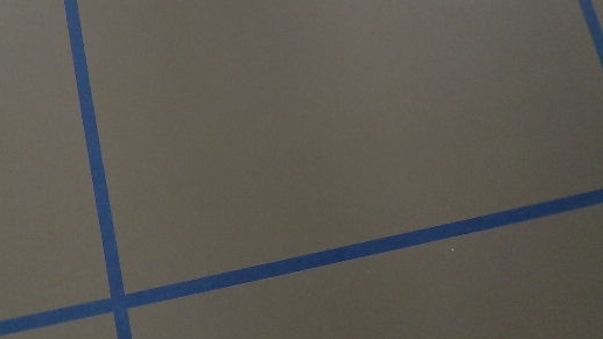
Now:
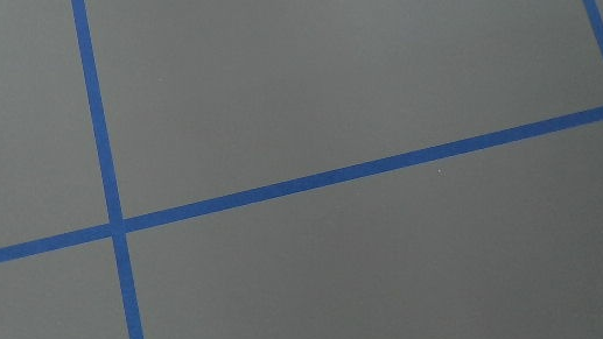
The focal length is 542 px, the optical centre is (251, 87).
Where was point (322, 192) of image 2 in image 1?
[330, 270]
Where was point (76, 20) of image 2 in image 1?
[78, 83]
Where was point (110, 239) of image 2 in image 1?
[111, 314]
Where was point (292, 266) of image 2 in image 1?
out of view
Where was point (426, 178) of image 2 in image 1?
[438, 257]
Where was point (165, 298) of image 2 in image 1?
out of view
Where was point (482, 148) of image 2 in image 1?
[497, 226]
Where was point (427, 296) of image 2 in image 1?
out of view
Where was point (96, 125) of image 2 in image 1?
[98, 194]
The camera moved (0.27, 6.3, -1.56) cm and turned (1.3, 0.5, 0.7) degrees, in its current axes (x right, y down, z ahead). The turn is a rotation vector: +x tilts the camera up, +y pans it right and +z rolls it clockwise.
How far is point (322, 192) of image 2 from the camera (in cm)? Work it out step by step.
Match in image 1: (330, 270)
Lens distortion: small
With the camera's turn undone = (330, 270) rotated by (-1.3, -0.5, -0.7) degrees = (328, 283)
Parallax in y = 283 - 192 = 91 px
Pixels from centre = 283 - 87 = 196 px
Depth = (focal length × move down - pixels from centre × move ahead) / parallax = (542 × 6.3 - 196 × (-1.56)) / 91 = (3414.6 - (-305.76)) / 91 = 3720.36 / 91 = 40.9 cm
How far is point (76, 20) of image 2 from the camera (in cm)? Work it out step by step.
Match in image 1: (78, 83)
Lens distortion: small
With the camera's turn undone = (78, 83) rotated by (-1.3, -0.5, -0.7) degrees = (73, 97)
Parallax in y = 97 - 20 = 77 px
Pixels from centre = 97 - 87 = 10 px
Depth = (focal length × move down - pixels from centre × move ahead) / parallax = (542 × 6.3 - 10 × (-1.56)) / 77 = (3414.6 - (-15.6)) / 77 = 3430.2 / 77 = 44.5 cm
